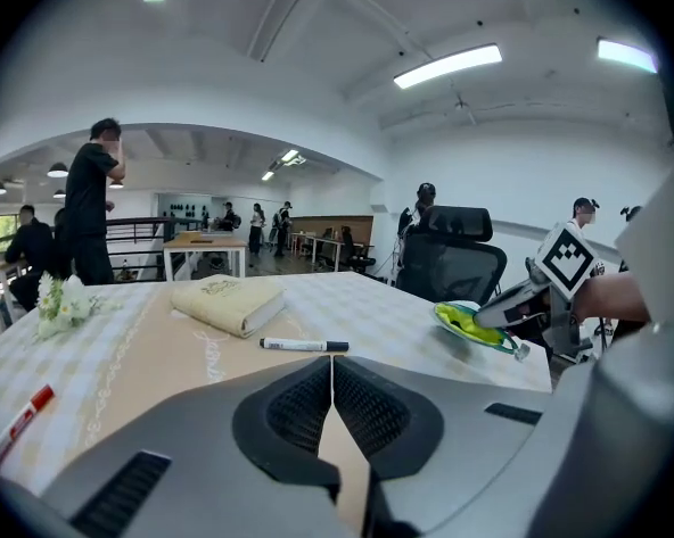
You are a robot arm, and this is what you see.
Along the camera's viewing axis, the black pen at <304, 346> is 258 mm out.
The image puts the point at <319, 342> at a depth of 266 mm.
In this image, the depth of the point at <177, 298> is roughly 297 mm.
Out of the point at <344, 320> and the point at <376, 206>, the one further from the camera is the point at <376, 206>.
